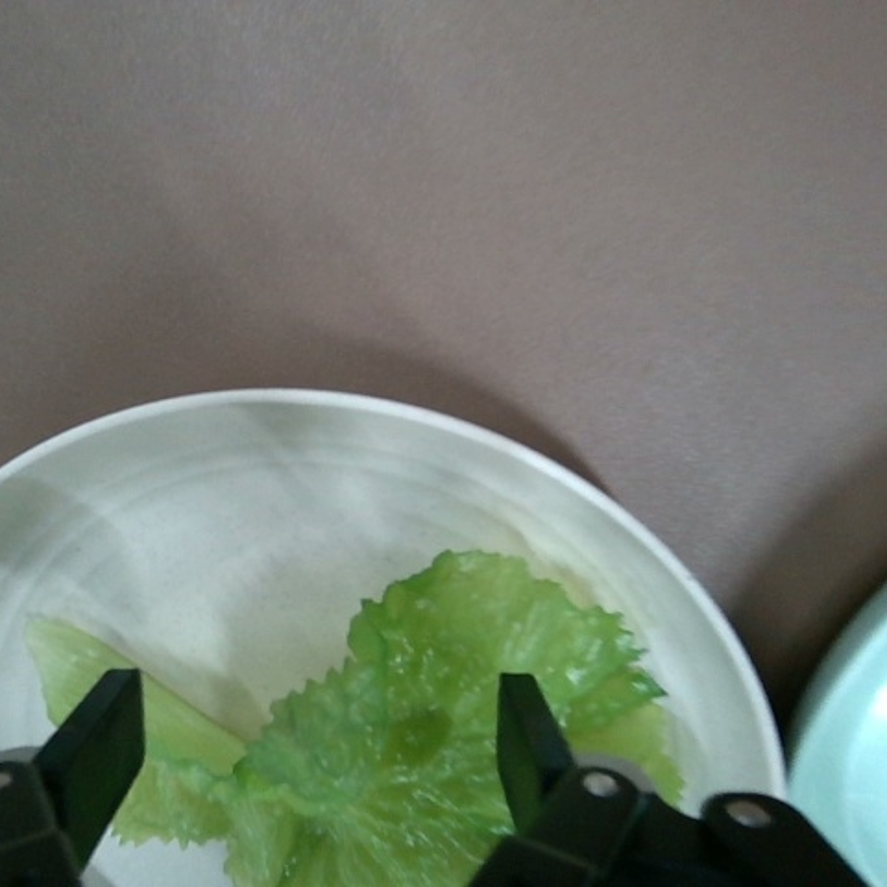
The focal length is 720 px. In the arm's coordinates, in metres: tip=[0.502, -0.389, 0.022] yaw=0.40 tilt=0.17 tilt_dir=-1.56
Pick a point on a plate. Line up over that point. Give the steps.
Plate: pixel (230, 499)
Where the gripper would land: (323, 700)
Gap right in the image ≈ -0.022 m
Gap up in the image ≈ 0.047 m
Image right, in the arm's axes = (cos(yaw), sin(yaw)) = (cos(0.40), sin(0.40)) = (0.921, 0.389)
Image up, in the arm's axes = (-sin(yaw), cos(yaw)) = (-0.389, 0.921)
Move = gap right * image right + gap up * image up = -0.022 * (0.921, 0.389) + 0.047 * (-0.389, 0.921) = (-0.039, 0.035) m
Goal = tip + move = (0.502, -0.389) + (-0.039, 0.035) = (0.463, -0.354) m
Distance to move = sqrt((-0.039)^2 + 0.035^2) = 0.052 m
Lined up before the move (within 0.02 m)? 0.052 >= 0.02, so no
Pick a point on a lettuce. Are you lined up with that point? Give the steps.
Lettuce: pixel (414, 758)
Where the gripper would land: (323, 700)
Gap right in the image ≈ 0.022 m
Gap up in the image ≈ -0.012 m
Image right, in the arm's axes = (cos(yaw), sin(yaw)) = (cos(0.40), sin(0.40)) = (0.921, 0.389)
Image up, in the arm's axes = (-sin(yaw), cos(yaw)) = (-0.389, 0.921)
Move = gap right * image right + gap up * image up = 0.022 * (0.921, 0.389) + (-0.012) * (-0.389, 0.921) = (0.025, -0.002) m
Goal = tip + move = (0.502, -0.389) + (0.025, -0.002) = (0.527, -0.391) m
Distance to move = sqrt(0.025^2 + (-0.002)^2) = 0.025 m
Lined up (within 0.02 m)? 0.025 >= 0.02, so no
